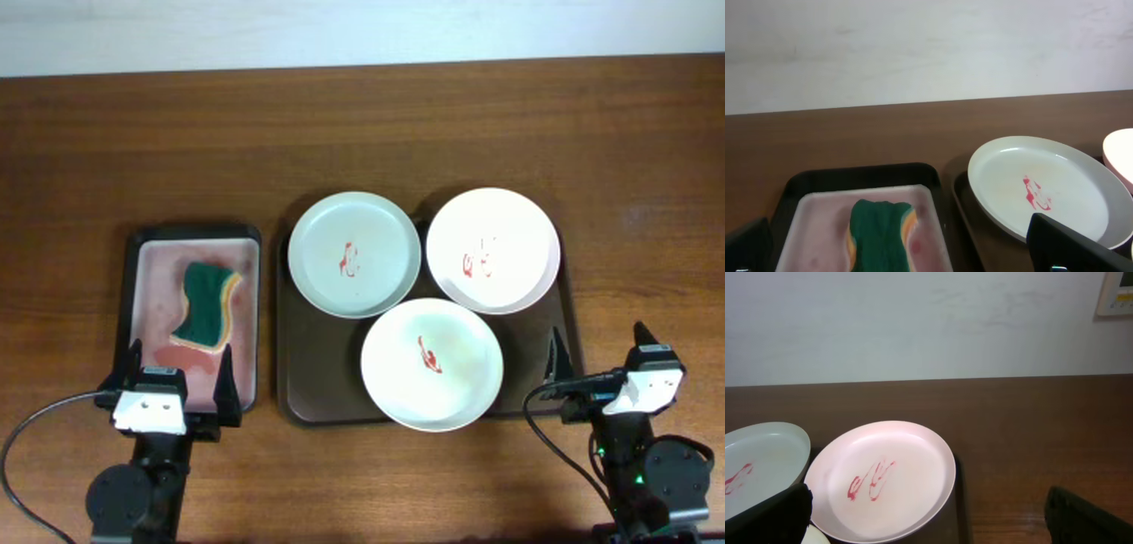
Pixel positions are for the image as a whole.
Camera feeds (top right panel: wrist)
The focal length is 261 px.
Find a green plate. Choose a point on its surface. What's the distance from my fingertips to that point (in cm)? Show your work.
Where the fingertips would meet: pixel (899, 229), depth ≈ 9.5 cm
Green plate: pixel (1053, 189), depth ≈ 33.6 cm
Ahead = object depth − fingertip depth = 33.6 − 9.5 = 24.1 cm
Right of the fingertips ≈ 19.8 cm
Down from the fingertips ≈ 3.4 cm
Distance = √(ahead² + right² + down²) = √(24.1² + 19.8² + 3.4²) = 31.4 cm
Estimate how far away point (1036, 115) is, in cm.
56.1
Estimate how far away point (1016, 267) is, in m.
0.259
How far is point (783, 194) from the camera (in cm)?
31.9
